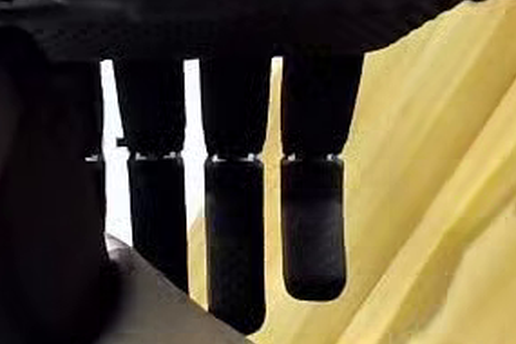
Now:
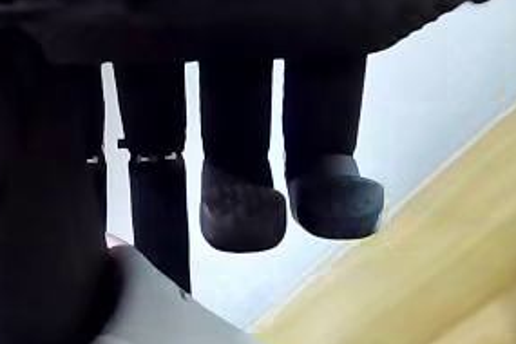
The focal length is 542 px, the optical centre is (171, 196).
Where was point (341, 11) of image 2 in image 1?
on the gripper
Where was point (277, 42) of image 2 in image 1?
on the gripper
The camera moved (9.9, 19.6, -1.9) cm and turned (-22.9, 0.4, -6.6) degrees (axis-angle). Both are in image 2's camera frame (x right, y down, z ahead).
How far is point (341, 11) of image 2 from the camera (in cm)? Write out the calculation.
Match in image 1: it moves with the camera, so can't triangulate
Estimated depth ≈ 6.2 cm
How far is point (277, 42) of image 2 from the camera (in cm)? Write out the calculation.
Match in image 1: it moves with the camera, so can't triangulate
Estimated depth ≈ 6.9 cm
